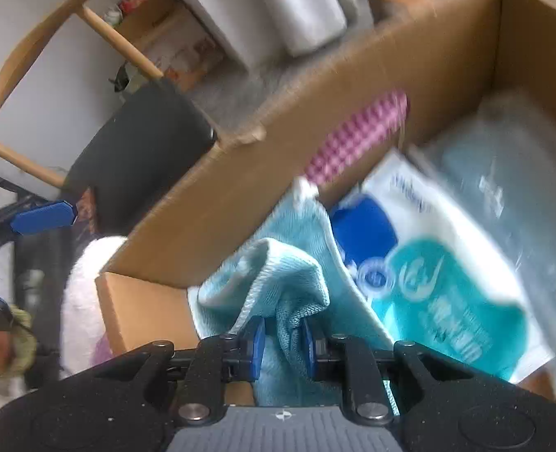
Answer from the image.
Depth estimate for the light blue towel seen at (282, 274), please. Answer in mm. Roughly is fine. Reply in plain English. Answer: Approximately 136 mm.
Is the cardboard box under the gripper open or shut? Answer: The cardboard box is open at the top.
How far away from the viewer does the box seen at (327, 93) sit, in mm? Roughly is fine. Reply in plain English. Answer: The camera is 122 mm from the box seen at (327, 93).
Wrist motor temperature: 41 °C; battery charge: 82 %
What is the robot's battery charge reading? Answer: 82 %
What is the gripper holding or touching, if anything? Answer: A light blue cloth
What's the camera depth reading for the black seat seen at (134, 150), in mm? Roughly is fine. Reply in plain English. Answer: Around 465 mm.
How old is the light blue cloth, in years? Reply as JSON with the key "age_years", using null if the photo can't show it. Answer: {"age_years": null}
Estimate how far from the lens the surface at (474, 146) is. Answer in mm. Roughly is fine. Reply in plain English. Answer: Roughly 167 mm from the viewpoint.
